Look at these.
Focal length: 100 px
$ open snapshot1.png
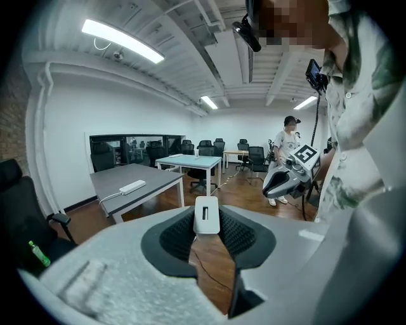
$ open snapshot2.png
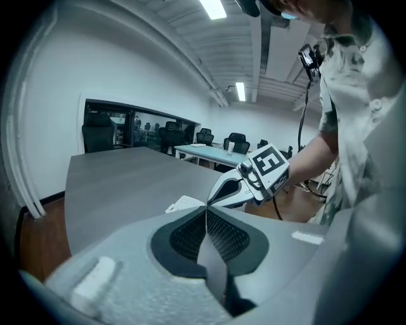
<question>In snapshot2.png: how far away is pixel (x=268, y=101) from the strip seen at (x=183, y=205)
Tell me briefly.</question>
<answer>Somewhere around 4.25 m.</answer>
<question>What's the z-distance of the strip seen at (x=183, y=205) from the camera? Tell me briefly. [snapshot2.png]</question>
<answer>I'd say 0.27 m.</answer>
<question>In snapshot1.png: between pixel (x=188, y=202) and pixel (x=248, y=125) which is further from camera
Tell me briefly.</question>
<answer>That would be pixel (x=248, y=125).</answer>
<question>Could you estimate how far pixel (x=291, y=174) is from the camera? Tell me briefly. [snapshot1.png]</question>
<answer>Maybe 0.22 m.</answer>
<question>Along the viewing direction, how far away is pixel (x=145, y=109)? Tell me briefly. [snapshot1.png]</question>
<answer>Approximately 2.15 m.</answer>
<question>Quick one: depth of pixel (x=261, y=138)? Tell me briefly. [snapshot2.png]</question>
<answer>Depth: 3.19 m.</answer>
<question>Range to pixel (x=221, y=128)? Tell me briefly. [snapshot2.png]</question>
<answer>Depth: 3.74 m.</answer>
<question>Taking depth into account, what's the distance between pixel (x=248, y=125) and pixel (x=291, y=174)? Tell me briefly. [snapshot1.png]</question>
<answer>Approximately 3.87 m.</answer>
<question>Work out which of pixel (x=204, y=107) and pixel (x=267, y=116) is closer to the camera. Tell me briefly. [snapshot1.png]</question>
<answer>Closer: pixel (x=267, y=116)</answer>
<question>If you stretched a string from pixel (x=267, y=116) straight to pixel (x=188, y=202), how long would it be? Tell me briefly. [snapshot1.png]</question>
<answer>It's about 4.00 m.</answer>
